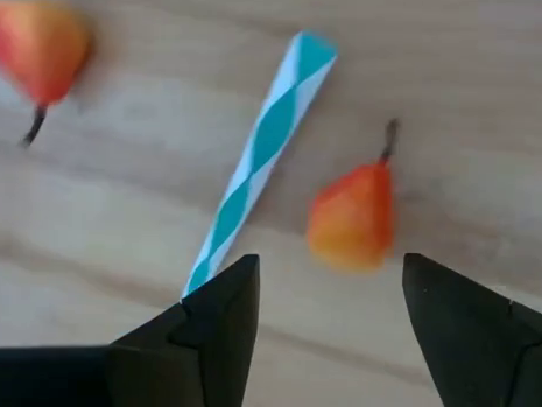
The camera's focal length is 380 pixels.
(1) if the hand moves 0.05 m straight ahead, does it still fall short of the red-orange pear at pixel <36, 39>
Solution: no
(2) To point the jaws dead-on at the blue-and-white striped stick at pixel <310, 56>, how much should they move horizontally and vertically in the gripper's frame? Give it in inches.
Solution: left by 0.2 in / up by 2.3 in
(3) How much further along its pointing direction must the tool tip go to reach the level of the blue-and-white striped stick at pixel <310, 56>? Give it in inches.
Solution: 1.1 in
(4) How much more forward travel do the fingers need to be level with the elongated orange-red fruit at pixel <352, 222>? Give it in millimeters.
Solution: 7 mm
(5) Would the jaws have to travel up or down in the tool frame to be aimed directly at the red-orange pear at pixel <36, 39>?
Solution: up
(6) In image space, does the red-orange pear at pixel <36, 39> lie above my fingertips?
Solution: yes
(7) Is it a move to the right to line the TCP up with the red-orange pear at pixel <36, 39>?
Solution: no
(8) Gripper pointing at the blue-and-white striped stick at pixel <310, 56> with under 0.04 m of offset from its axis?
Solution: no
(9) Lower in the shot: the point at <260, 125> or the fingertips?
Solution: the fingertips
